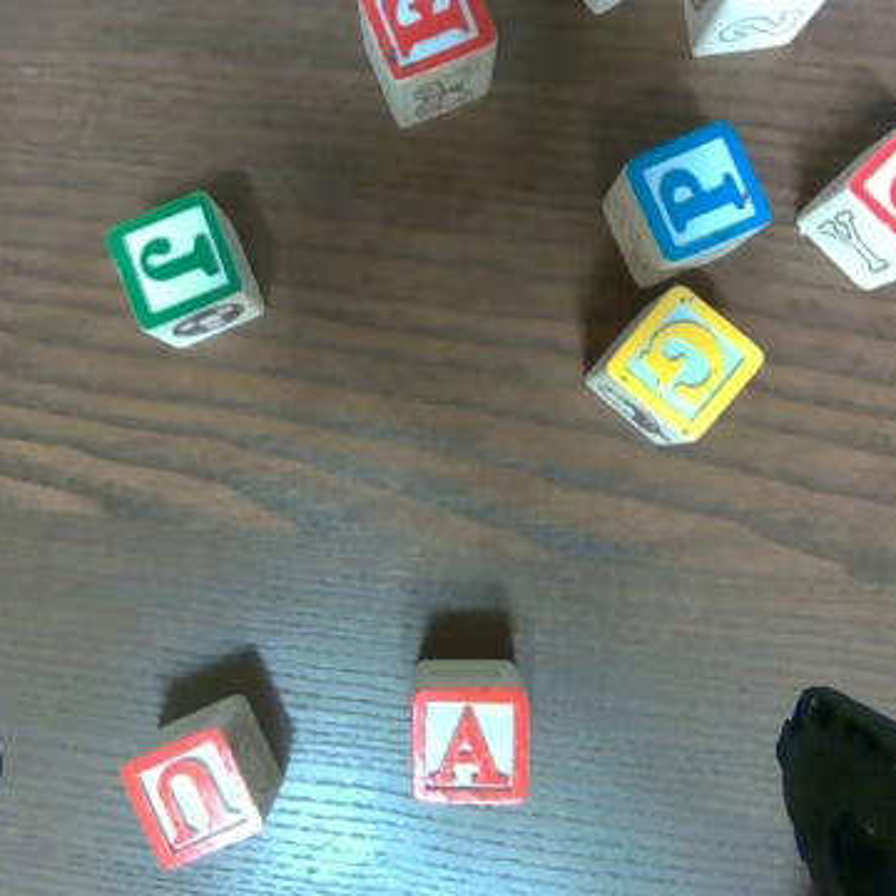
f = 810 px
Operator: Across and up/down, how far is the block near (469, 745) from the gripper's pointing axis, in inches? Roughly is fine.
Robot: Move 1 in right and 3 in down.
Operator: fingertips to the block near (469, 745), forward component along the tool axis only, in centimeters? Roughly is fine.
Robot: Roughly 8 cm.
